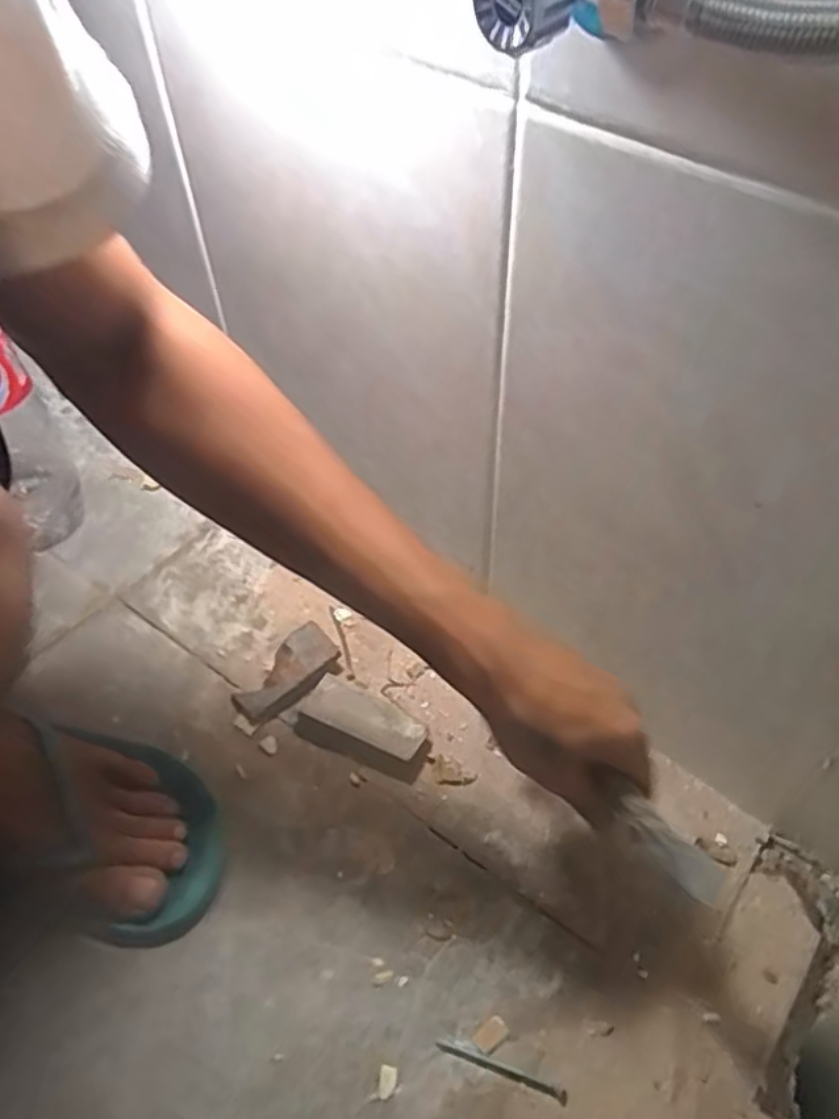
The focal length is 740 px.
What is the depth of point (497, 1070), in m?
0.41
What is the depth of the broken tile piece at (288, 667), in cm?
54.8
